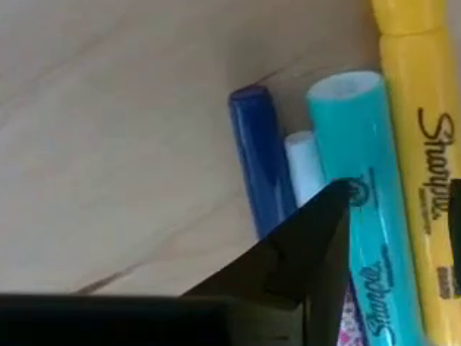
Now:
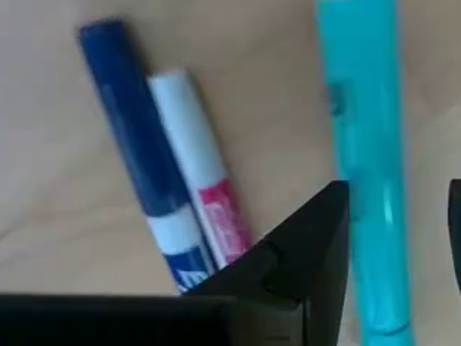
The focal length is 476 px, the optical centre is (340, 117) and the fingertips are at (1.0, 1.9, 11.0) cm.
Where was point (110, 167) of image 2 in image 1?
[235, 213]
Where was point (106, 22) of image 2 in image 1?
[257, 91]
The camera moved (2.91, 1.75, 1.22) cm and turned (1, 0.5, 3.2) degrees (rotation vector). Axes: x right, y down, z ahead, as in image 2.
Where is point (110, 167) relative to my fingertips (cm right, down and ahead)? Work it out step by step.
Same point in image 1: (235, 213)
Lens distortion: small
Without the rotation = (235, 213) rotated by (-1, -0.5, -3.2) degrees = (236, 228)
Disparity in x = 236 - 110 = 126 px
Pixels from centre = 236 - 340 = -104 px
Depth = (focal length * move right - pixels from centre * move ahead) / disparity = (476 * 2.91 - (-104) * 1.22) / 126 = (1385.16 - (-126.88)) / 126 = 1512.04 / 126 = 12.0 cm
Right of the camera = (x - centre x) * depth / focal length = (110 - 340) * 12.0 / 476 = -5.8 cm
Down from the camera = (y - centre y) * depth / focal length = (167 - 117) * 12.0 / 476 = 1.3 cm
Offset = (right, down, depth) - fingertips = (-5.8, 1.3, 12.0) - (1.0, 1.9, 11.0) = (-6.8, -0.6, 1.0) cm
If I closed now, would that point be between the fingertips? no
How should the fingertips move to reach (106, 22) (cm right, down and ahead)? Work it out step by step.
Same point in image 1: (257, 91)
Lens distortion: small
Without the rotation = (257, 91) rotated by (-1, -0.5, -3.2) degrees = (252, 104)
Disparity in x = 252 - 106 = 146 px
Pixels from centre = 252 - 340 = -88 px
Depth = (focal length * move right - pixels from centre * move ahead) / disparity = (476 * 2.91 - (-88) * 1.22) / 146 = (1385.16 - (-107.36)) / 146 = 1492.52 / 146 = 10.2 cm
Right of the camera = (x - centre x) * depth / focal length = (106 - 340) * 10.2 / 476 = -5.0 cm
Down from the camera = (y - centre y) * depth / focal length = (22 - 117) * 10.2 / 476 = -2.0 cm
Offset = (right, down, depth) - fingertips = (-5.0, -2.0, 10.2) - (1.0, 1.9, 11.0) = (-6.0, -3.9, -0.8) cm
If I closed now, would that point be between the fingertips? no
